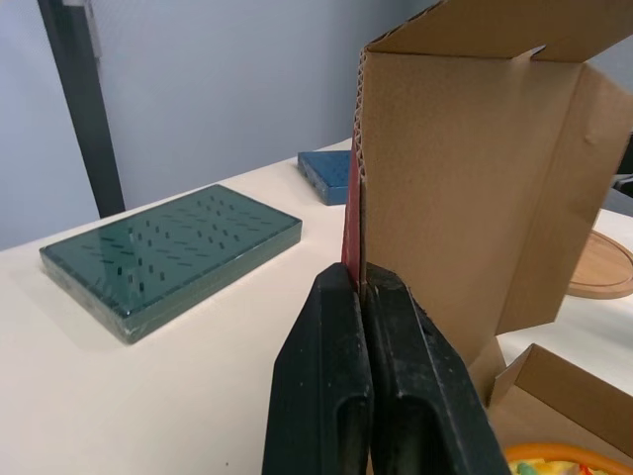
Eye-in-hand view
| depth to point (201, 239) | 0.413 m |
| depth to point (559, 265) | 0.265 m |
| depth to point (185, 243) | 0.405 m |
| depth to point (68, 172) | 0.601 m |
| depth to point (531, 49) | 0.160 m |
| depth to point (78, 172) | 0.613 m |
